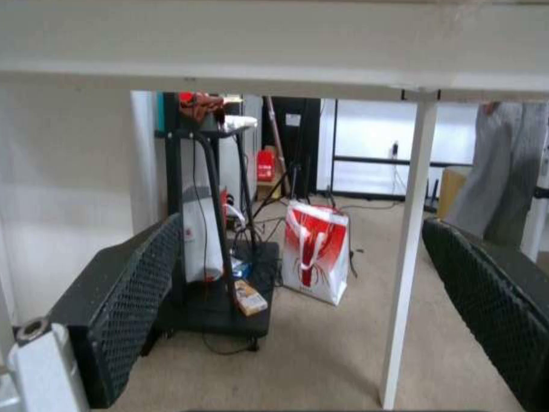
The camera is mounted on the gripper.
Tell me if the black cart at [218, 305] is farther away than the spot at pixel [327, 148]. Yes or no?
no
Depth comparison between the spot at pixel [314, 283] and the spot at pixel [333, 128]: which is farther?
the spot at pixel [333, 128]
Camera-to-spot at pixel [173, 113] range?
0.98 meters
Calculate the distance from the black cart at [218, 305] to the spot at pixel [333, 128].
2.00 meters
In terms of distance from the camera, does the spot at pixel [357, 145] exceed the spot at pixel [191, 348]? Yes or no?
yes
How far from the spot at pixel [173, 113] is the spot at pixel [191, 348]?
0.62 meters
